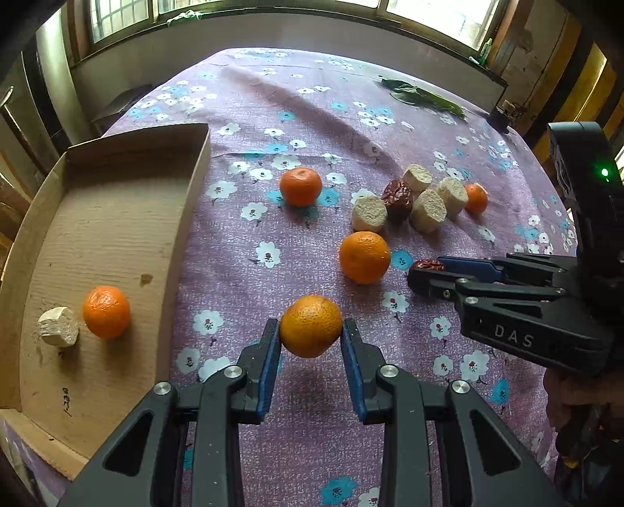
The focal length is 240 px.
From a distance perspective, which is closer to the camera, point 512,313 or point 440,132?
point 512,313

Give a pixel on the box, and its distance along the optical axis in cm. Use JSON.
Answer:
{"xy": [182, 218], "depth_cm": 14.2}

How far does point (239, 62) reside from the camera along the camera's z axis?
36.6cm

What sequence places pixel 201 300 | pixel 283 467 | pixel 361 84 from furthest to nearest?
pixel 361 84, pixel 201 300, pixel 283 467

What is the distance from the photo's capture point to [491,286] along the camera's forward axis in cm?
10.1

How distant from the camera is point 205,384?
2.74 inches

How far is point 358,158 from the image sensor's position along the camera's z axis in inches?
9.20

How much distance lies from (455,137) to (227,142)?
1.176 ft

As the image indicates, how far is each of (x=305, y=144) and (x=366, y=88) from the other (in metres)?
0.25

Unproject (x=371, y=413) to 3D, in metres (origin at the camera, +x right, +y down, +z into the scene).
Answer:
(0.019, 0.049, 0.065)

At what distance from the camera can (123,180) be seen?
0.587 ft

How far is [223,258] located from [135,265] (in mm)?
74

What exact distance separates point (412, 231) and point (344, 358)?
0.465ft

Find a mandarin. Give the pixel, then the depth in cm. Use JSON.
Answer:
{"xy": [312, 325], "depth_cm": 10.5}

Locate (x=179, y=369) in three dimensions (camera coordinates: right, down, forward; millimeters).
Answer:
(-85, 69, 127)

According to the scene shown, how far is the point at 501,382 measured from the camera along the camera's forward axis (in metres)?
0.14

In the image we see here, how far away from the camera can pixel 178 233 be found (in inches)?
5.42

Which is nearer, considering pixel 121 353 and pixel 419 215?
pixel 121 353

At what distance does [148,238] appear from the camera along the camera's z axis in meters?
0.16
